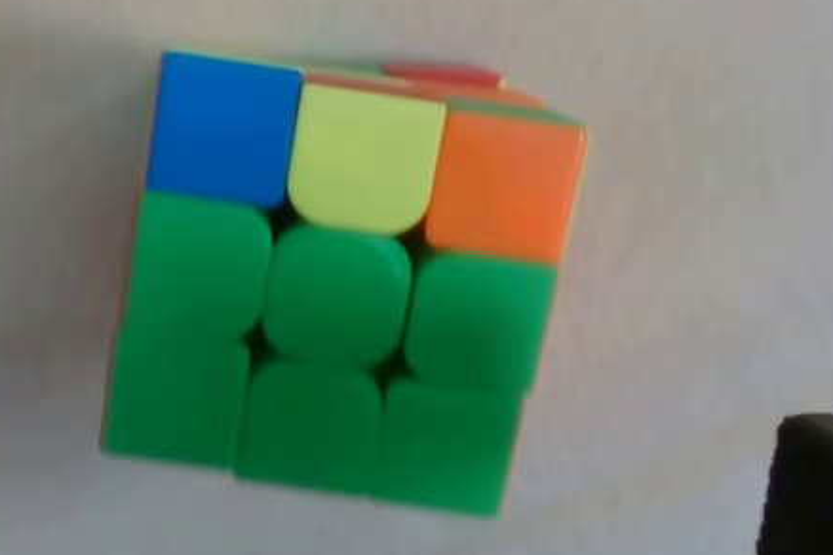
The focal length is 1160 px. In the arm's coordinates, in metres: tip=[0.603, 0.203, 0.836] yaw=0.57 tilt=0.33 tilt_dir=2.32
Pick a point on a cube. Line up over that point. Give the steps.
Cube: pixel (339, 293)
Going straight down, the gripper lands at: (299, 461)
Gap right in the picture ≈ 0.006 m
Gap up in the picture ≈ 0.020 m
Picture right, in the arm's axes = (cos(yaw), sin(yaw)) = (cos(0.57), sin(0.57)) = (0.842, 0.540)
Picture up, in the arm's axes = (-sin(yaw), cos(yaw)) = (-0.540, 0.842)
Move = gap right × picture right + gap up × picture up = 0.006 × (0.842, 0.540) + 0.020 × (-0.540, 0.842) = (-0.006, 0.020) m
Goal = tip + move = (0.603, 0.203) + (-0.006, 0.020) = (0.597, 0.223) m
Length of the move = √((-0.006)² + 0.020²) = 0.021 m
Lined up before the move (within 0.02 m)? 0.021 ≥ 0.02, so no
